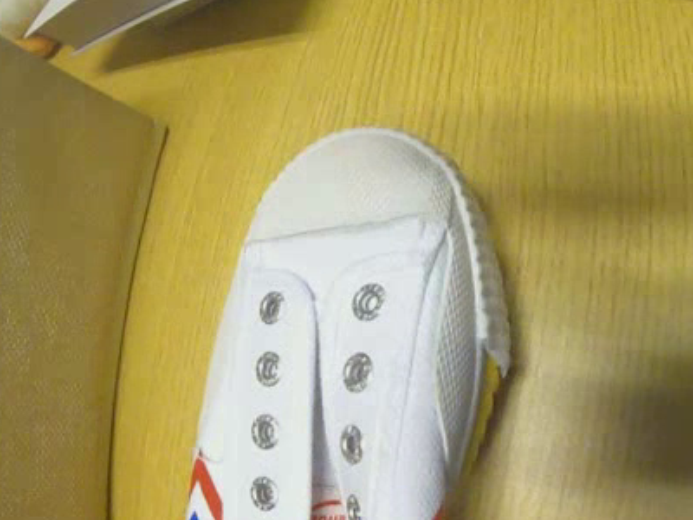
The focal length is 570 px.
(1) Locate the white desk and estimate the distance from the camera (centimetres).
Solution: No white desk in view, so I can't say.
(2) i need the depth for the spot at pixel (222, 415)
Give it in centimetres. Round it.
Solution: I'd say 15 cm.
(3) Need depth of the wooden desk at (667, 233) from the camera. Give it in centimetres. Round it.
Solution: About 16 cm.
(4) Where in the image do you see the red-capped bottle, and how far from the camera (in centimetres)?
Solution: I can't answer that: there isn't a red-capped bottle in the photo.
